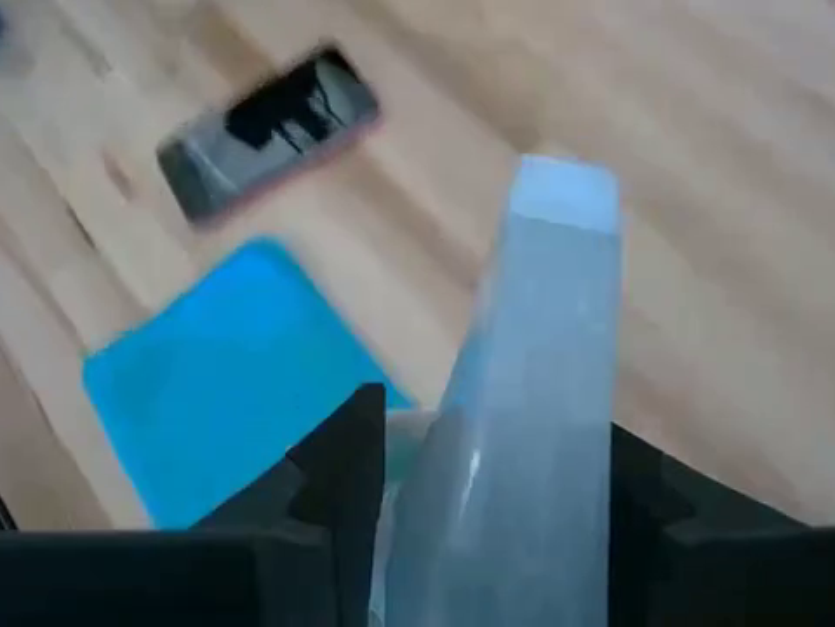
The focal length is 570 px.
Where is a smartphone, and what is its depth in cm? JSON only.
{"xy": [254, 141], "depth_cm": 39.3}
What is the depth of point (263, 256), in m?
0.358
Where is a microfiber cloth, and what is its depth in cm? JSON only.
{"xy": [220, 382], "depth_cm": 33.8}
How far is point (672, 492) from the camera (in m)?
0.065
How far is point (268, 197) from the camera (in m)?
0.380
